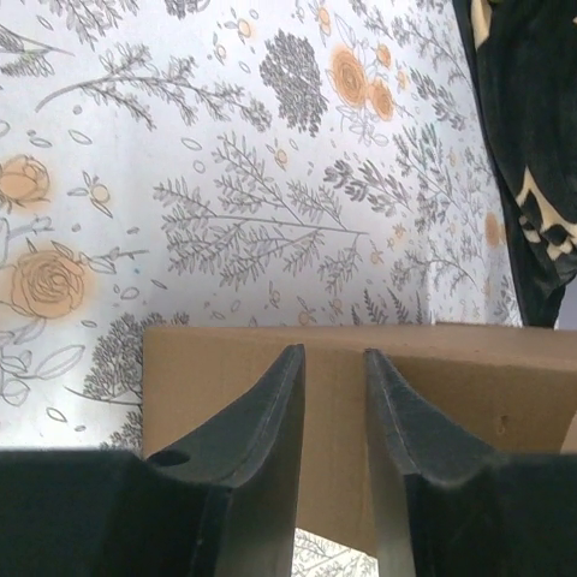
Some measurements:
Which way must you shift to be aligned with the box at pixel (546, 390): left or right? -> right
